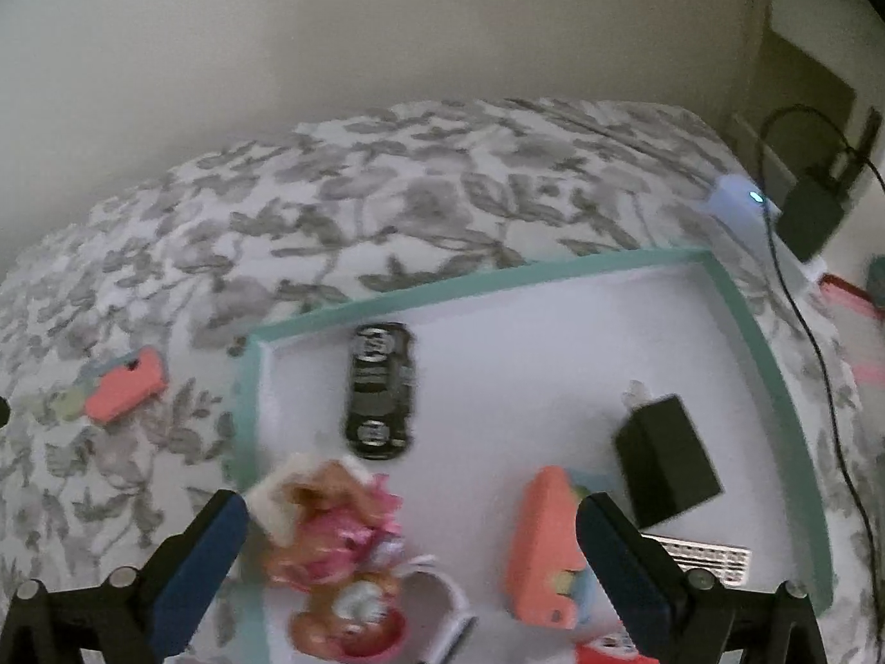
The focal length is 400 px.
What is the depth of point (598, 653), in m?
0.12
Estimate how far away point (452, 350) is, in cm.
21.8
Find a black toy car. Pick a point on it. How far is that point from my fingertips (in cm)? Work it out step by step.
Where the fingertips would meet: pixel (410, 486), depth ≈ 12.9 cm
Black toy car: pixel (381, 349), depth ≈ 19.4 cm
Forward = object depth - fingertip depth = 19.4 - 12.9 = 6.5 cm
Right of the fingertips ≈ -1.4 cm
Down from the fingertips ≈ -5.0 cm
Total distance = sqrt(forward^2 + right^2 + down^2) = sqrt(6.5^2 + (-1.4)^2 + (-5.0)^2) = 8.3 cm
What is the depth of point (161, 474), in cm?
22.1
